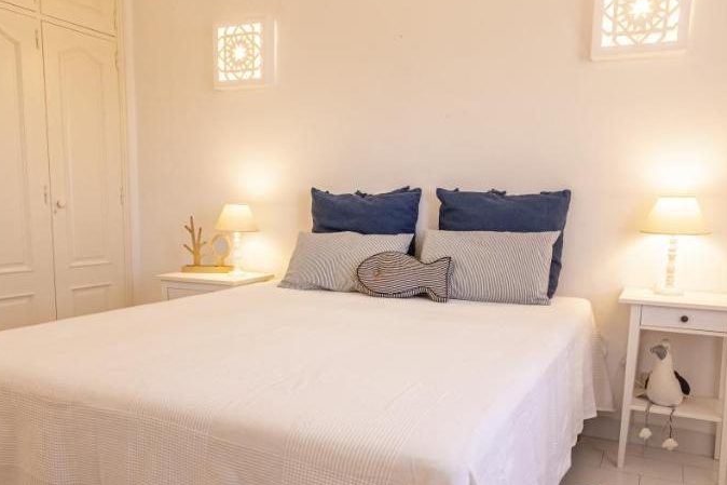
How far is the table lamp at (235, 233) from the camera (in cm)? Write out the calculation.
Opposite edges: (251, 207), (226, 263)
True size ≈ 35.2 cm
Apparent size = sqrt((251 - 226)^2 + (263 - 207)^2) = 61 px
Focal length ≈ 630 px
Distance = focal length * true size / apparent size = 630 * 35.2 / 61 = 363.5 cm
